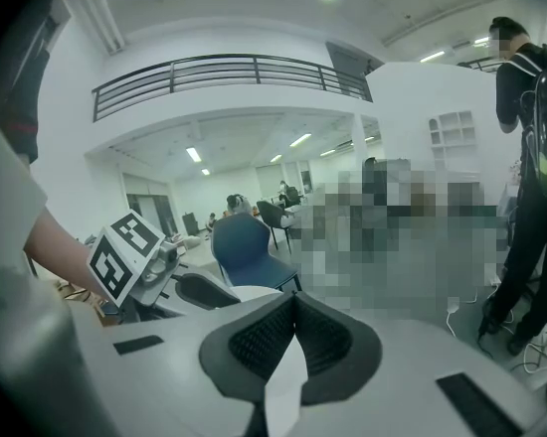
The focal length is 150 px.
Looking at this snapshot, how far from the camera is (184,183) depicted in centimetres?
717.2

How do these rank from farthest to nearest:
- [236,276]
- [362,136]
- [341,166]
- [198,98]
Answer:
[341,166] > [362,136] > [198,98] > [236,276]

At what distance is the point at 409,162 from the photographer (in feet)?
10.315

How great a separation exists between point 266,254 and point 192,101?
3.084 m

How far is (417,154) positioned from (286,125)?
3.921m

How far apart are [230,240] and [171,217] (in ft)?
24.099

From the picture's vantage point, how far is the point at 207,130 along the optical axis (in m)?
3.540

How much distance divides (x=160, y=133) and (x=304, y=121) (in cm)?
399.8

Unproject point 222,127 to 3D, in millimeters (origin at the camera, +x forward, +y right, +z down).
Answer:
(3578, -1400, -2386)

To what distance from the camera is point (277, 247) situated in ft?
10.445

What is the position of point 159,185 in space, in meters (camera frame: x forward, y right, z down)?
(6.229, -5.373, -1.523)

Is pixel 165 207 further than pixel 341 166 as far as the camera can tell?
No

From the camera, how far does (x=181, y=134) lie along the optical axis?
11.096ft

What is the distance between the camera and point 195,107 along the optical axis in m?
2.342

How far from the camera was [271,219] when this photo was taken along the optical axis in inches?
100.46

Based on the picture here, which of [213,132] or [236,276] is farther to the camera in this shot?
[213,132]

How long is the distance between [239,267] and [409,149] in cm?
505.6

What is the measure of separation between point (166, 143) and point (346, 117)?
532.3cm

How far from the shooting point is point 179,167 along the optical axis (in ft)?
18.306

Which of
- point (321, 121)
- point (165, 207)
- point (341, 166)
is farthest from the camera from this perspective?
point (341, 166)

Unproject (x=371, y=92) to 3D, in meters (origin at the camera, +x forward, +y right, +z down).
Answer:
(3.507, 3.168, -4.277)

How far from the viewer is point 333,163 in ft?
24.388

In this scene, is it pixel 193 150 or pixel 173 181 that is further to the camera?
pixel 173 181
